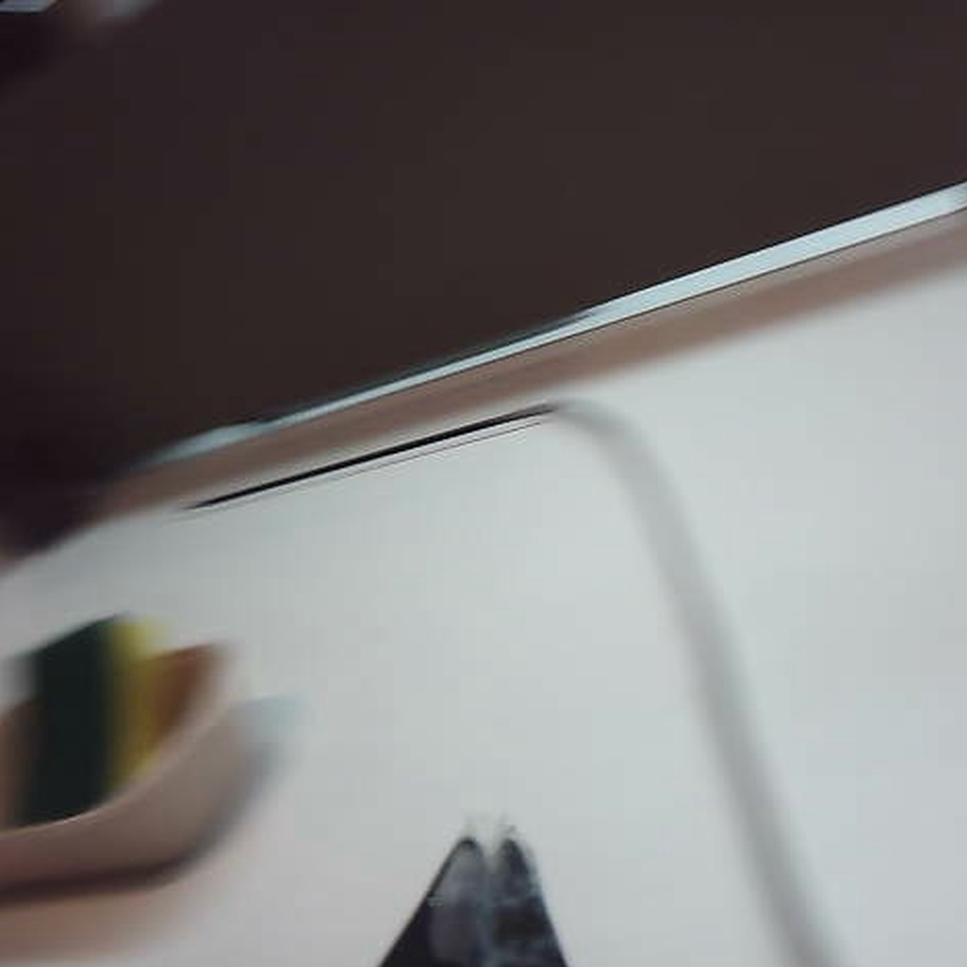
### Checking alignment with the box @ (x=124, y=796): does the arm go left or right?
left

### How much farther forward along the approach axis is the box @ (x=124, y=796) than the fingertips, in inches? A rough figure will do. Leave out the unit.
8

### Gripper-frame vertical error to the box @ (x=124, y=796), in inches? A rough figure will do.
9 down

